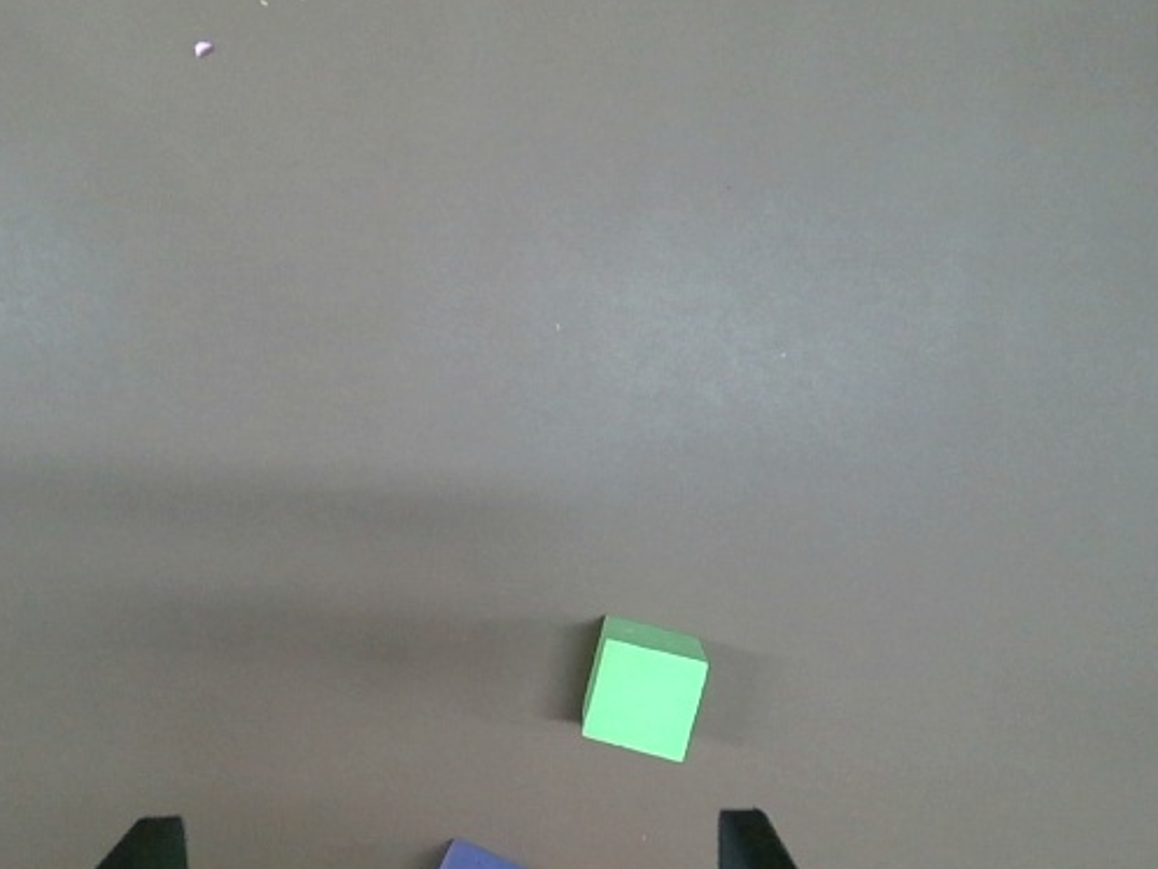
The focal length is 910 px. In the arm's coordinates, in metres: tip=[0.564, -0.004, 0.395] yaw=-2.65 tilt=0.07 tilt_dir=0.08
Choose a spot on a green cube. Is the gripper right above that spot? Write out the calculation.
Green cube: at (646, 679)
Going straight down, the gripper lands at: (532, 534)
Error right in the image ~ 0.065 m
Error up in the image ~ -0.075 m
Image right, in the arm's axes = (cos(yaw), sin(yaw)) = (cos(-2.65), sin(-2.65)) = (-0.882, -0.472)
Image up, in the arm's axes = (-sin(yaw), cos(yaw)) = (0.472, -0.882)
Move = error right * image right + error up * image up = 0.065 * (-0.882, -0.472) + (-0.075) * (0.472, -0.882) = (-0.093, 0.035) m
Target = tip + move = (0.564, -0.004) + (-0.093, 0.035) = (0.471, 0.031) m
Length of the move = sqrt((-0.093)**2 + 0.035**2) = 0.099 m
Lined up (within 0.02 m)? 0.099 >= 0.02, so no
